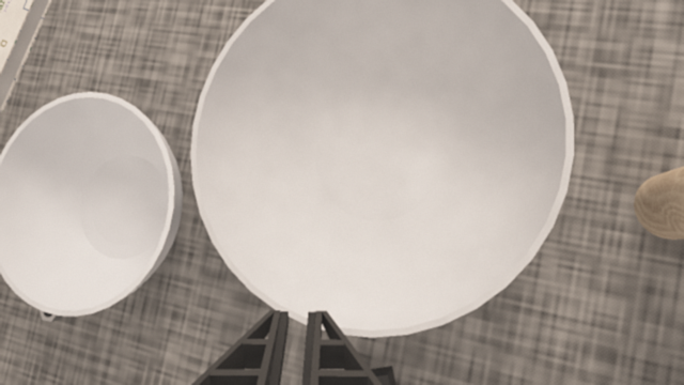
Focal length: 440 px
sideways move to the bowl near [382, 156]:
right: 1.4 inches
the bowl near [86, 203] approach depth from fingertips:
6.2 inches
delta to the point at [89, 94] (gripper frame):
left: 5.1 inches, then up: 1.0 inches, then forward: 6.0 inches
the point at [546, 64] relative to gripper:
right: 4.1 inches, then up: 2.1 inches, then forward: 3.9 inches
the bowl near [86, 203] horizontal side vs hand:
left
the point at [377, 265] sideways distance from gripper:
right: 1.3 inches
